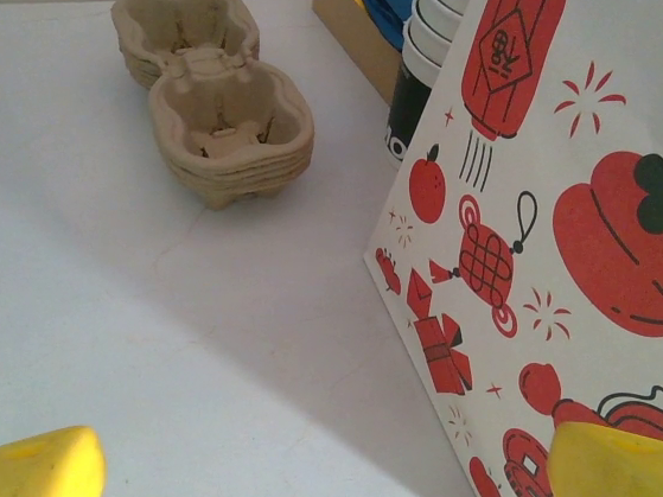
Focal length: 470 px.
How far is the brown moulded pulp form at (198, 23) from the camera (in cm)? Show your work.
Real size ≈ 10.9 cm
Endpoints: (119, 46), (247, 10)
Apparent size = √((247 − 119)² + (46 − 10)²) = 133 px
Distance = focal length × real size / apparent size = 470 × 10.9 / 133 = 38.5 cm
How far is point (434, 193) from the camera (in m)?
0.243
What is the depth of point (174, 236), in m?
0.341
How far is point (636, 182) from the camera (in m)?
0.142
